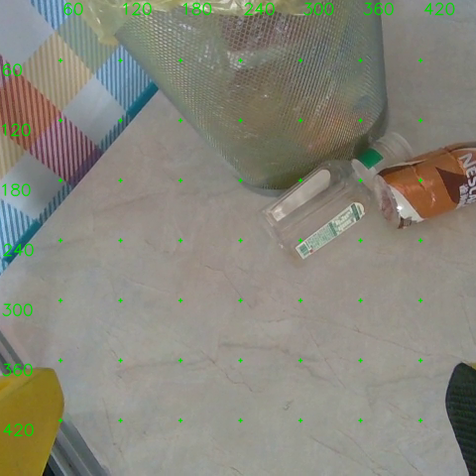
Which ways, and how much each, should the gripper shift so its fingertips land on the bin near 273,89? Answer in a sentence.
It needs 0.7 in to the right, 1.6 in up and 10.7 in forward.
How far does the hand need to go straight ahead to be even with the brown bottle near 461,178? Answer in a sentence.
That'd be 9.8 in.
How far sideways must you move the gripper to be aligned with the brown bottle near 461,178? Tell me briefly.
7.0 in to the right, roughly.
